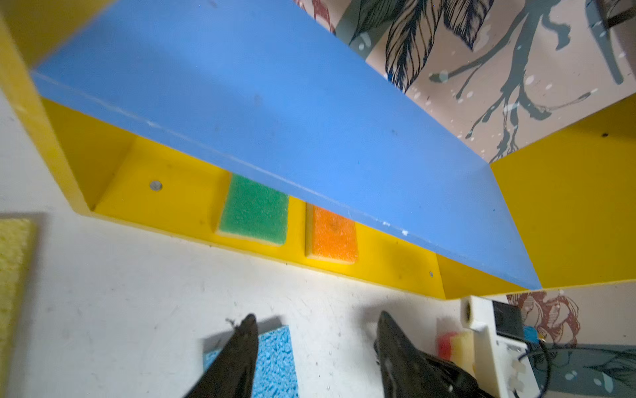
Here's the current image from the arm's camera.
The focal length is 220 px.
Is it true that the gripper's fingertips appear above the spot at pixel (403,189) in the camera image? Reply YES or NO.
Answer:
NO.
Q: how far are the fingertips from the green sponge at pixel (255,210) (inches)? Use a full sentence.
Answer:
The green sponge at pixel (255,210) sits 6.2 inches from the gripper's fingertips.
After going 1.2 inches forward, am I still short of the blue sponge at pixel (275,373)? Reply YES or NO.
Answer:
YES
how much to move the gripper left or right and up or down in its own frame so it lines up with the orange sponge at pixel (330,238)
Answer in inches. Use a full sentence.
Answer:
To line the gripper up with the orange sponge at pixel (330,238) in its own frame, it should move 0.8 inches to the right and 3.2 inches down.
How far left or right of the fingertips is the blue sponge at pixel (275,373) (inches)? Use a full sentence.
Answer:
For the fingers to line up with the blue sponge at pixel (275,373), the hand should shift 1.4 inches to the left.
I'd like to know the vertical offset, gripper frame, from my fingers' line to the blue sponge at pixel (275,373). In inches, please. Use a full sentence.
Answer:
From the hand camera's perspective, the blue sponge at pixel (275,373) is offset from the gripper centerline by 5.4 inches down.
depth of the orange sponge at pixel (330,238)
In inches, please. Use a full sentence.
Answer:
The camera is separated from the orange sponge at pixel (330,238) by 10.8 inches.
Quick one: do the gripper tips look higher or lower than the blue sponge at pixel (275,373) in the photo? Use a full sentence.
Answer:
The gripper tips are higher in the photo.
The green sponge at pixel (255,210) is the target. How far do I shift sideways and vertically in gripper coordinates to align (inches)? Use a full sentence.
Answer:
The alignment correction needed for the green sponge at pixel (255,210) in gripper coordinates is 2.4 inches to the left and 1.2 inches down.
